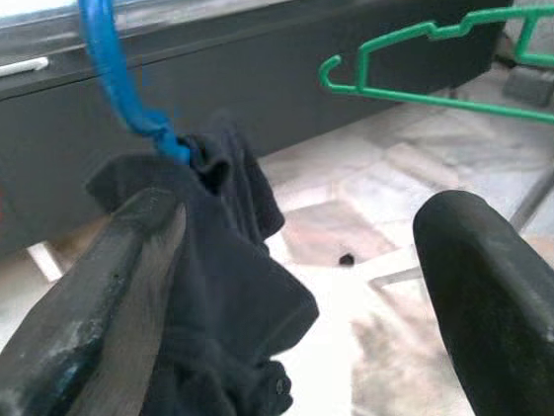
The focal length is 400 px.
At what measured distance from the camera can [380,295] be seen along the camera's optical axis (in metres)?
0.94

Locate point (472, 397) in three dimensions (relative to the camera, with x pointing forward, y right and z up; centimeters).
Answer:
(7.8, 3.8, -3.7)

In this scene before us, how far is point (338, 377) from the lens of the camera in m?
0.81

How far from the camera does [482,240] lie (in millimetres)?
74

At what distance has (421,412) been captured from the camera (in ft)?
2.49

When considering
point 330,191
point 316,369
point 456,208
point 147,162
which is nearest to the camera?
point 456,208

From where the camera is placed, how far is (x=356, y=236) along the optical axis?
1.06 meters

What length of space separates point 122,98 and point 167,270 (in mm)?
43

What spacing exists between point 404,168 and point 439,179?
0.11 m

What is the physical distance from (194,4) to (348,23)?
859mm

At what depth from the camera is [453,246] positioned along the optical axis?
83mm

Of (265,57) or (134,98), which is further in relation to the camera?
(265,57)

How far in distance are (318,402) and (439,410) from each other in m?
0.23

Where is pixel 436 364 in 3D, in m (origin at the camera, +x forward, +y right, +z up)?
(0.823, 0.328, -0.319)

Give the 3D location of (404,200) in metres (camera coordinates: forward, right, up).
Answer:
(1.165, 0.373, 0.023)

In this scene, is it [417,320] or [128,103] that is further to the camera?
[417,320]

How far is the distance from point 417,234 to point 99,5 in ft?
0.30

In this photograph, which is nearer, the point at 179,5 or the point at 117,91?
the point at 117,91

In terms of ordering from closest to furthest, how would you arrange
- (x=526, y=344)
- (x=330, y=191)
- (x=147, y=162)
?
(x=526, y=344), (x=147, y=162), (x=330, y=191)

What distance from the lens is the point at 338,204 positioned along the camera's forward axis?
1.15m

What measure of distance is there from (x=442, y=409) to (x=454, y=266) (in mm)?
820

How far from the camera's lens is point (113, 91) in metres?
0.09

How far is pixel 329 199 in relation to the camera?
1.17 metres
